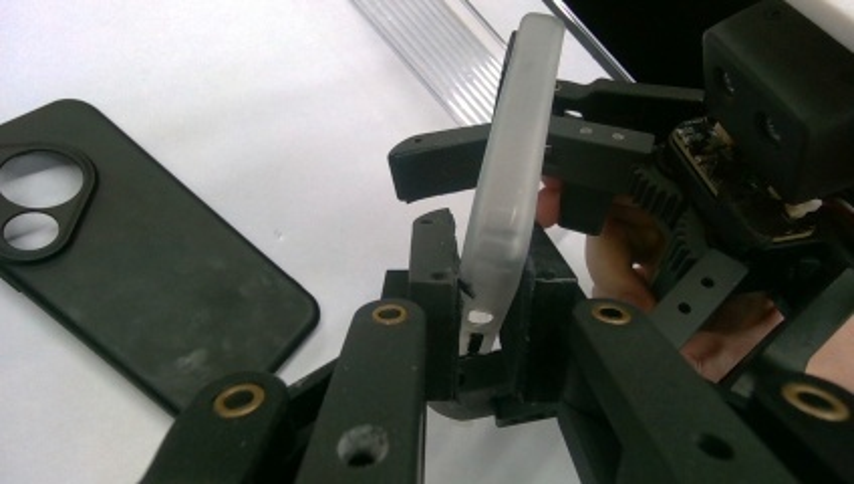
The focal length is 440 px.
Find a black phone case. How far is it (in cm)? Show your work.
Location: (152, 273)
Edge pixels: (71, 326), (189, 190)
Span in pixels = sqrt((189 - 71)**2 + (326 - 190)**2) = 180 px
True span ~ 7.6 cm
Depth = focal length * true span / span in pixels = 440 * 7.6 / 180 = 18.6 cm
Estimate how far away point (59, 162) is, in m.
0.200
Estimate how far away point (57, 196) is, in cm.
19.5
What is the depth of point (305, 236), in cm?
24.3
